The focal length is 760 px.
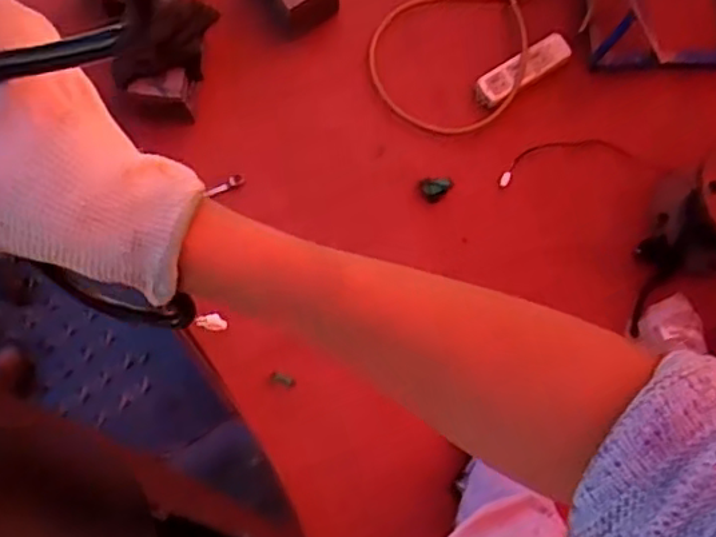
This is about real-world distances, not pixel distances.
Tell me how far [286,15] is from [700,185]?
2.409ft

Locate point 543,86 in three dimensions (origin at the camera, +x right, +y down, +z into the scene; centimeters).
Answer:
(32.8, -32.3, 133.5)

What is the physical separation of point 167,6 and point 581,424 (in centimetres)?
116.6

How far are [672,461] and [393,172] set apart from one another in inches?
43.82

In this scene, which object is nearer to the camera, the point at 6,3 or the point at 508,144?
the point at 6,3

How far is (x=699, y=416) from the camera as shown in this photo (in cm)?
23.9

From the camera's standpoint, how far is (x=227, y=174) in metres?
1.313

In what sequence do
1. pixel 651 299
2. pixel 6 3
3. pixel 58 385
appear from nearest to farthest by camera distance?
pixel 6 3 → pixel 58 385 → pixel 651 299

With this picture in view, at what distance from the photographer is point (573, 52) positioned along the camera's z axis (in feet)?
4.481

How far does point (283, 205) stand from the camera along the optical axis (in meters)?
1.326

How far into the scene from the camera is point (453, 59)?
1.387 m

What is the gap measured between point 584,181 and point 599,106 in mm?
135

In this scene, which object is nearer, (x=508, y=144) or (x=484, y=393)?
(x=484, y=393)

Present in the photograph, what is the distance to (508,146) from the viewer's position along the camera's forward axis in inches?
51.74

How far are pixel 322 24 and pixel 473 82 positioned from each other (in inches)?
11.50

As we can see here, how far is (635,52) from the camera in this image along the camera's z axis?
4.491ft

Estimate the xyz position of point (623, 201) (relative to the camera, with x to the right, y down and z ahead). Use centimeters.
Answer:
(44.6, -11.3, 126.3)

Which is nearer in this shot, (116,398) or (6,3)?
(6,3)

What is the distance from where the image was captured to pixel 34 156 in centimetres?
22.0

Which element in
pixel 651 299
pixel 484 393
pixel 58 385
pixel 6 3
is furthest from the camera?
pixel 651 299

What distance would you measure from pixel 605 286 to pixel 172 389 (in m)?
0.739

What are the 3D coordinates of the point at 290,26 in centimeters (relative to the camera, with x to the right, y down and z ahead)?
(-11.7, -42.2, 132.1)

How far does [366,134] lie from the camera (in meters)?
1.311
